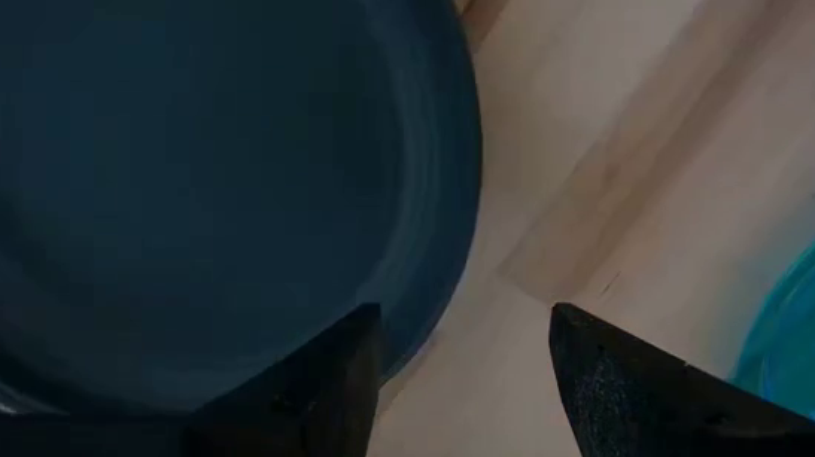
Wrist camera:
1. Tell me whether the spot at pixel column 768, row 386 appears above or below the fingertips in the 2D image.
Below.
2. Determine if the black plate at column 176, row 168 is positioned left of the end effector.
Yes.
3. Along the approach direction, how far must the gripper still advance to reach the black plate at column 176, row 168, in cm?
6.0
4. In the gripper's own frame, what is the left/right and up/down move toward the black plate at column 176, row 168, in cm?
9.4 to the left, then 2.5 up
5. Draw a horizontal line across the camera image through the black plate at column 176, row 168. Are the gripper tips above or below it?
Below.
